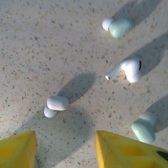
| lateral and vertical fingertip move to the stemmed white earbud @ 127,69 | 5.6 cm right, 3.1 cm up. |
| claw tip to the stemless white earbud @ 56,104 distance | 5.0 cm. |
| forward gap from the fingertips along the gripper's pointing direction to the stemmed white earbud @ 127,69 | 5.1 cm. |
